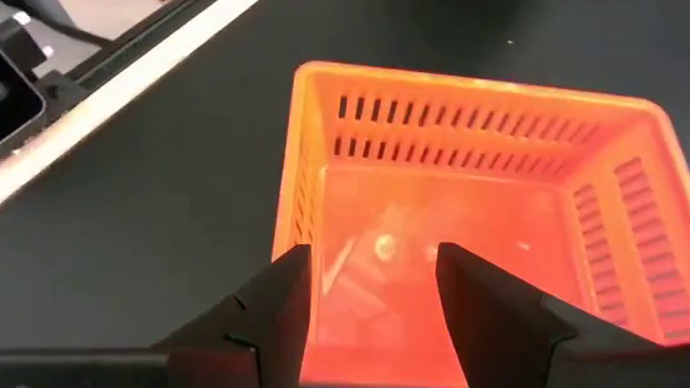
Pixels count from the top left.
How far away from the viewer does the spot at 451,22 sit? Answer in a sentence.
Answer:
Seen from the camera, the spot at 451,22 lies at a depth of 26.8 centimetres.
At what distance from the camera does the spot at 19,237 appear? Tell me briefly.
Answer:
The depth of the spot at 19,237 is 17.4 centimetres.
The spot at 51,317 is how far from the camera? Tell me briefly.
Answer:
The camera depth at the spot at 51,317 is 16.1 centimetres.
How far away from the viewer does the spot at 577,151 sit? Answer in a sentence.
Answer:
In this image, the depth of the spot at 577,151 is roughly 19.0 centimetres.
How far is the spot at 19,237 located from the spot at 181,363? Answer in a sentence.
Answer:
The 3D distance between the spot at 19,237 and the spot at 181,363 comes to 18.8 centimetres.
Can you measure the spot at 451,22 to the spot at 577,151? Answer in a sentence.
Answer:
The direct distance between the spot at 451,22 and the spot at 577,151 works out to 12.8 centimetres.
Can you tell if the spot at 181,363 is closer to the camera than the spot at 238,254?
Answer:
Yes.
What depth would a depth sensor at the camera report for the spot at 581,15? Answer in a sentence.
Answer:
The spot at 581,15 lies at roughly 28.6 centimetres from the camera.
